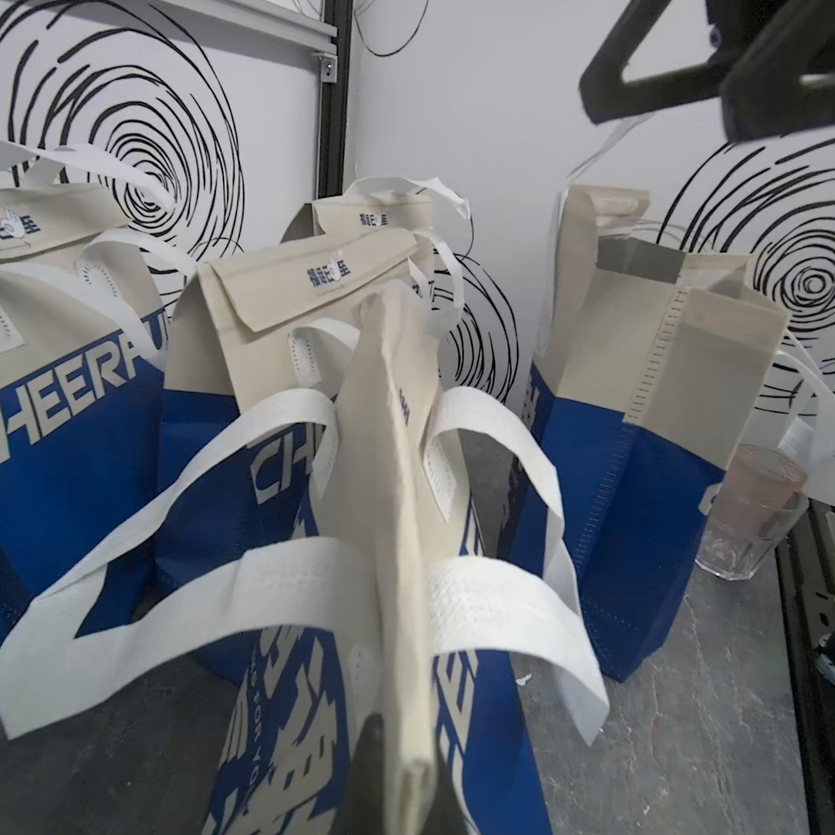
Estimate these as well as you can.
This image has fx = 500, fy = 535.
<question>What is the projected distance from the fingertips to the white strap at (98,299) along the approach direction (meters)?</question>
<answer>0.254 m</answer>
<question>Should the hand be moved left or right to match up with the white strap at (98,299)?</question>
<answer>Left</answer>
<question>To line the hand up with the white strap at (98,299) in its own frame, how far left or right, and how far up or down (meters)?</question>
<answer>0.183 m left, then 0.027 m up</answer>
